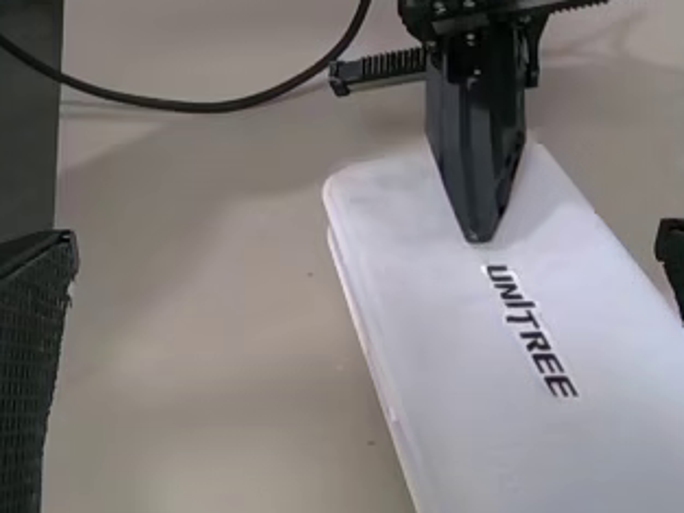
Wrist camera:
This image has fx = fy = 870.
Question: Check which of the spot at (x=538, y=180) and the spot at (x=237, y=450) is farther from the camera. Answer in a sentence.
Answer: Of the spot at (x=538, y=180) and the spot at (x=237, y=450), the more remote from the camera is the spot at (x=538, y=180).

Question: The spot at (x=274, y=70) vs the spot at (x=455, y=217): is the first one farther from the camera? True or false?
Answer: True.

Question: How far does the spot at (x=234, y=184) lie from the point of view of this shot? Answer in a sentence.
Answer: Looking through the camera, the spot at (x=234, y=184) is about 14.3 inches away.

